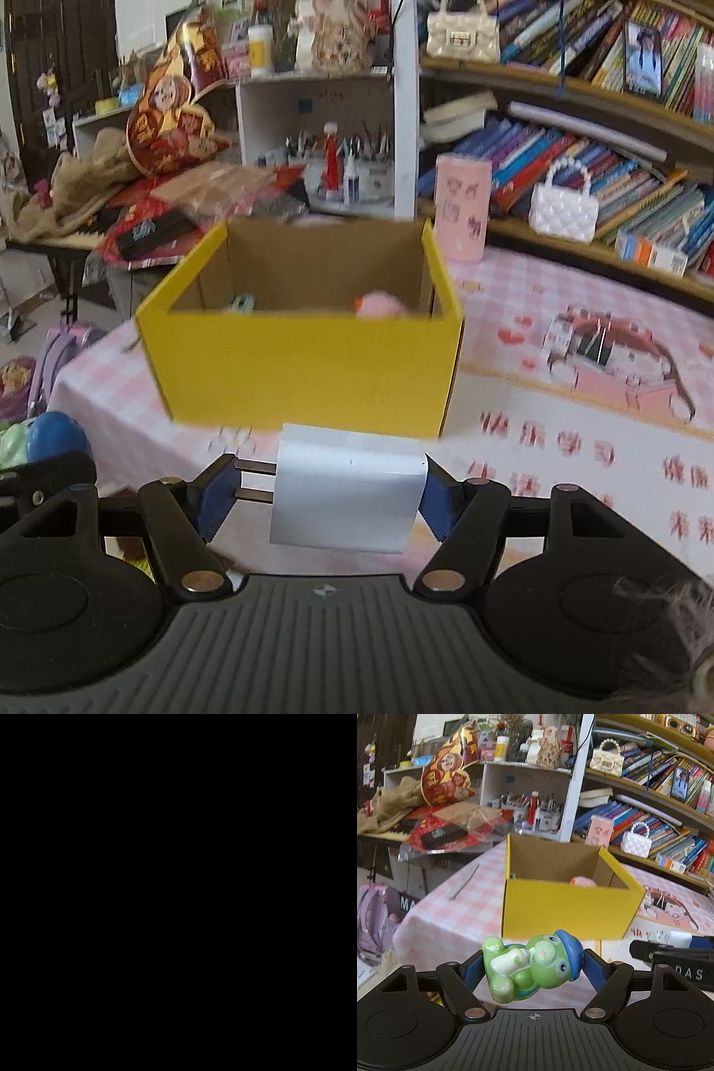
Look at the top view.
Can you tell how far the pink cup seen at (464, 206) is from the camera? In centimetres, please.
58.1 cm

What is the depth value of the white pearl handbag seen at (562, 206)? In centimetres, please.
62.3 cm

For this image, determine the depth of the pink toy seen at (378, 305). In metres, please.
0.423 m

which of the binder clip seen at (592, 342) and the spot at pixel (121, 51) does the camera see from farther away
the spot at pixel (121, 51)

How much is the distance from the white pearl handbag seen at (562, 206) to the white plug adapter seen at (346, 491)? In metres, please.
0.696 m

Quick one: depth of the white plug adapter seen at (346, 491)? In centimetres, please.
11.6 cm

